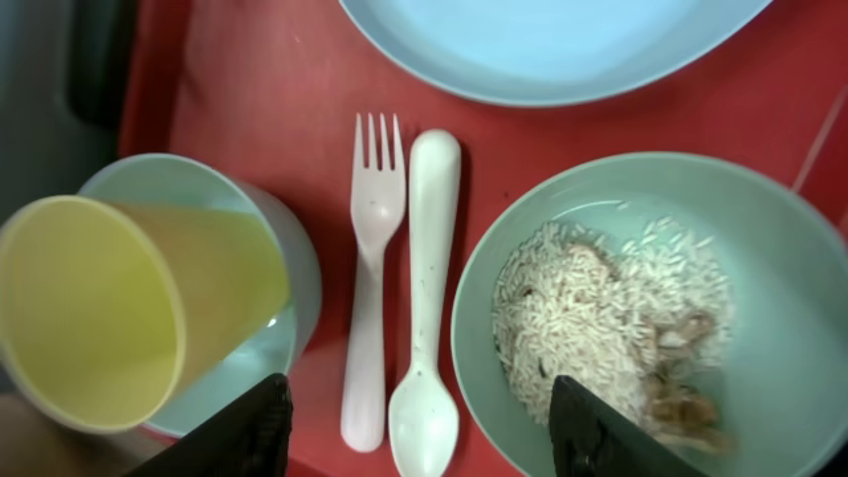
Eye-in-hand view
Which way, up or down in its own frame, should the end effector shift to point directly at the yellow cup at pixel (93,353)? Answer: Down
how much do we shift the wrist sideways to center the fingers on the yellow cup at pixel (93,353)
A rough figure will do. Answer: Left by 116 mm
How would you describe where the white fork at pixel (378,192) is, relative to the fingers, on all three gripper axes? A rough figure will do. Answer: Left by 19 mm, up by 11 mm, forward by 108 mm
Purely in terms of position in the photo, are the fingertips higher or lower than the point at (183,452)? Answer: Higher
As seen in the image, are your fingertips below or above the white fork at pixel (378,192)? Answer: Below
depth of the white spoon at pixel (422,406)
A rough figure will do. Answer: 193 mm
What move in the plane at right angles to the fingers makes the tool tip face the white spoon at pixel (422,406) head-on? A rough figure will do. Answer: Right by 1 mm, down by 78 mm
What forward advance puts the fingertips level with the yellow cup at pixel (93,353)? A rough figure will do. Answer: 47 mm
